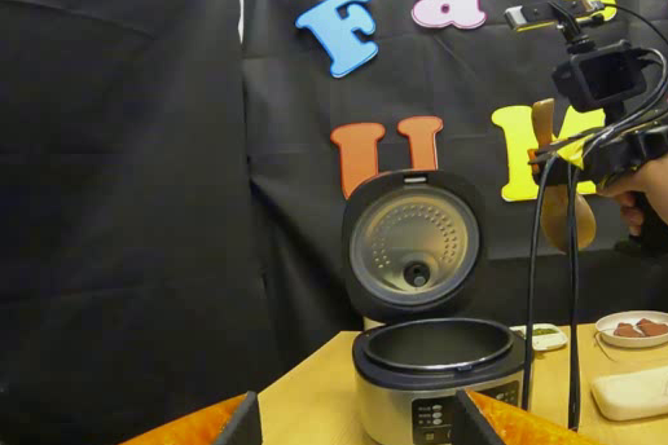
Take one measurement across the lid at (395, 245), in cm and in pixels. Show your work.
Real size ≈ 20.8 cm
Opposite edges: (342, 249), (483, 240)
Size in the image = √((483 − 342)² + (249 − 240)²) = 141 px
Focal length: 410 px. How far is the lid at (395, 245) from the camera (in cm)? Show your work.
Depth = focal length × real size ÷ size in the image = 410 × 20.8 ÷ 141 = 60.5 cm
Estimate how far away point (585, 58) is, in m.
0.286
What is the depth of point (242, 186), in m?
1.174
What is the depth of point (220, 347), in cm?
103.3
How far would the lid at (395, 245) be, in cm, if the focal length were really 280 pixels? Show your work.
Depth = focal length × real size ÷ size in the image = 280 × 20.8 ÷ 141 = 41.3 cm
